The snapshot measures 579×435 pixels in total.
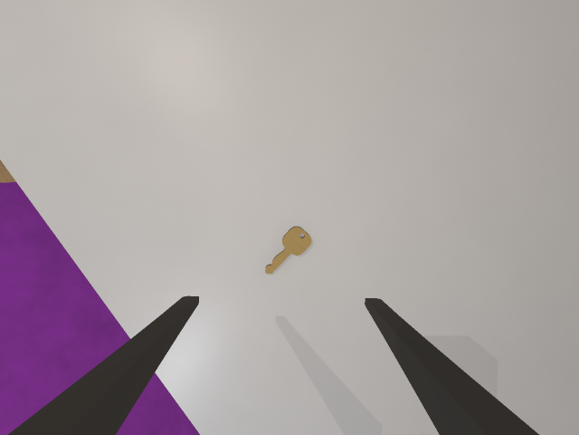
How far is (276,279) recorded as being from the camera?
178 mm

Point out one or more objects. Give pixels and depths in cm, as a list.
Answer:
- key (290, 247): 17.0 cm

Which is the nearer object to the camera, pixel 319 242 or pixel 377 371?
pixel 319 242

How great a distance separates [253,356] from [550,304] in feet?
0.857

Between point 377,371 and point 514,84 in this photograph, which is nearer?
point 514,84

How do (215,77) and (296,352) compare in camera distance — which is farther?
(296,352)

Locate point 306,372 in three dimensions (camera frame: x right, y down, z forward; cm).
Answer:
(1.5, 13.8, 19.4)

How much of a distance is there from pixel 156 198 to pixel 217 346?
0.134 metres

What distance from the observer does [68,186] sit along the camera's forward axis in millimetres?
161

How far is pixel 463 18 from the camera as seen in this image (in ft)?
0.487

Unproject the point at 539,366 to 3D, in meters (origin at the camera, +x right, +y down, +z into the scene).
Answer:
(0.229, 0.136, 0.199)

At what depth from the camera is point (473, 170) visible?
0.547ft

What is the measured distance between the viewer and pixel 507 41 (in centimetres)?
15.2

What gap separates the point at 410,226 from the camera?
0.173 meters

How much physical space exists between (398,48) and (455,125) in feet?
0.225

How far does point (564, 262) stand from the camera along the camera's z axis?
182 mm

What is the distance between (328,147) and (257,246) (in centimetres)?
9.3

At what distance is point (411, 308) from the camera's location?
0.609ft
